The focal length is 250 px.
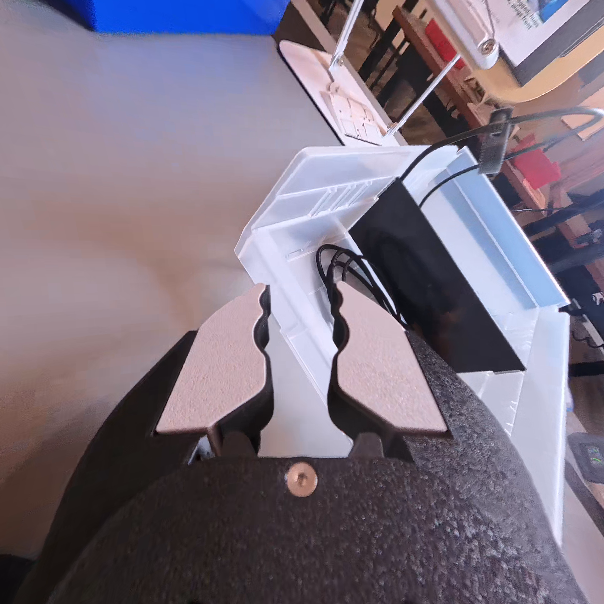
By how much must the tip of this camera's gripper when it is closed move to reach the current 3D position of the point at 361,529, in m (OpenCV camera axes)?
(0.011, 0.047, -0.101)

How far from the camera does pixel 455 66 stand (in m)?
1.39

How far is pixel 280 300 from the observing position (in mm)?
157

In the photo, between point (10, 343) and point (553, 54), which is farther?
point (553, 54)

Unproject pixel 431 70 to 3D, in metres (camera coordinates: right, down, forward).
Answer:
(0.645, -1.153, 1.265)

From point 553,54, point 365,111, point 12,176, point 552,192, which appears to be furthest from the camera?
point 552,192

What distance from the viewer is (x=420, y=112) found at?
124.26 inches

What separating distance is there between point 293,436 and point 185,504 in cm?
13.9

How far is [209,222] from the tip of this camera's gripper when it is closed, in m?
0.10

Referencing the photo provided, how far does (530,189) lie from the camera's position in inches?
49.08

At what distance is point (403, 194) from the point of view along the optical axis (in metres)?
0.22

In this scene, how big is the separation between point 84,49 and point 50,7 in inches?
1.50

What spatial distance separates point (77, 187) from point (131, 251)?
5.0cm

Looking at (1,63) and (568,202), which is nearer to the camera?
(1,63)

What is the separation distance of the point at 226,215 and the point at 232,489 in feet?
0.66

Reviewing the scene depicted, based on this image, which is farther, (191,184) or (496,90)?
(496,90)

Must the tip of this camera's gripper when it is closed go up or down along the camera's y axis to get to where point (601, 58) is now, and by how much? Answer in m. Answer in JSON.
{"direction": "up", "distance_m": 0.879}

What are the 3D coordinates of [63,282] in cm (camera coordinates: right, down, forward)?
(-12.9, -1.0, 13.7)

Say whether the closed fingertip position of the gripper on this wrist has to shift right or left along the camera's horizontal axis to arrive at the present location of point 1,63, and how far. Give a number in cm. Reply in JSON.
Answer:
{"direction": "left", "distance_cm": 19.0}

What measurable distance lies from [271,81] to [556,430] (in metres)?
0.43

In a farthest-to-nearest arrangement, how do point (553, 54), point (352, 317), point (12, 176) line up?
point (553, 54) > point (12, 176) > point (352, 317)

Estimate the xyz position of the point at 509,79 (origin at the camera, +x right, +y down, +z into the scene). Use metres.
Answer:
(0.221, -0.237, 0.270)

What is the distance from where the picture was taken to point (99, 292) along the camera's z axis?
0.14m

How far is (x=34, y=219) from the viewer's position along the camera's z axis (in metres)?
0.14

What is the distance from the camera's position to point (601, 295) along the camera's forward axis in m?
1.33

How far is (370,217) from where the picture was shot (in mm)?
253

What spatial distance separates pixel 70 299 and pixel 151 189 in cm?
9.4
